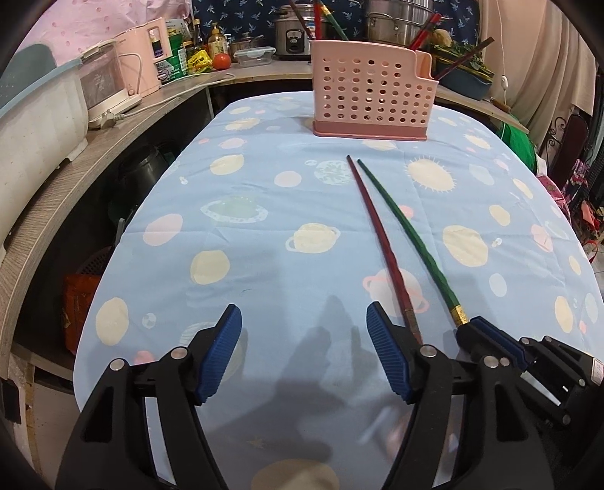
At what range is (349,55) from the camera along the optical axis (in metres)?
0.215

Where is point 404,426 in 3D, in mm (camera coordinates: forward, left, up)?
(100, -63, -113)

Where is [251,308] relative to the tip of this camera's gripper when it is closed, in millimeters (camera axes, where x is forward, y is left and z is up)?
(27, 36, -11)

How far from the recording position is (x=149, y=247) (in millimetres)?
196

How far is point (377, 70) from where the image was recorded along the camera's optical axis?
8.94 inches

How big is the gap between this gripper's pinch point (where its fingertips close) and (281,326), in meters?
0.031

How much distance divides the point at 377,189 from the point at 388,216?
0.134 ft

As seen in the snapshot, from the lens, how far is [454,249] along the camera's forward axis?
0.591 ft

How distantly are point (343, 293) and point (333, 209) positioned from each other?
0.086 meters

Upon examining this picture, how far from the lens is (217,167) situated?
273 mm

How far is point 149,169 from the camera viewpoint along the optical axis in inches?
17.93

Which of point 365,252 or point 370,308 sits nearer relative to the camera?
point 370,308

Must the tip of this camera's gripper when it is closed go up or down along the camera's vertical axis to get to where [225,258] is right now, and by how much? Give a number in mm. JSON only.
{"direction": "up", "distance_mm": 23}

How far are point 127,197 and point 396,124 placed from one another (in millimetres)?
605

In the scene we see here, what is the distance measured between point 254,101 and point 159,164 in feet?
0.937

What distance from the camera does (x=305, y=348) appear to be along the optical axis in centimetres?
13.9

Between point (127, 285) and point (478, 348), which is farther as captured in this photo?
point (127, 285)

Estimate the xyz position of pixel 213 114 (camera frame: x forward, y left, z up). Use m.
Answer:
(0.604, 0.279, 0.406)

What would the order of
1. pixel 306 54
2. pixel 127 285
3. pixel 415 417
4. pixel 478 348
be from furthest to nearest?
pixel 306 54
pixel 127 285
pixel 478 348
pixel 415 417

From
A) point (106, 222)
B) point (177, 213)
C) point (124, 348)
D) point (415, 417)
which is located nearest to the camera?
point (415, 417)

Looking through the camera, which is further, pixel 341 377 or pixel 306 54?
pixel 306 54

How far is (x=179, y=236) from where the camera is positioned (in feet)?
0.663

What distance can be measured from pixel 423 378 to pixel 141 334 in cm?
18.9

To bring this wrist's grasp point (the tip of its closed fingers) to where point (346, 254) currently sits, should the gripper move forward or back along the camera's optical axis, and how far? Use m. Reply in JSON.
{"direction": "forward", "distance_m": 0.053}

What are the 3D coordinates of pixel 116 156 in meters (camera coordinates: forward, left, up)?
(0.234, 0.267, 0.125)

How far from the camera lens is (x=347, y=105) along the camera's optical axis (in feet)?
0.904

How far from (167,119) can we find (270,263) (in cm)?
59.0
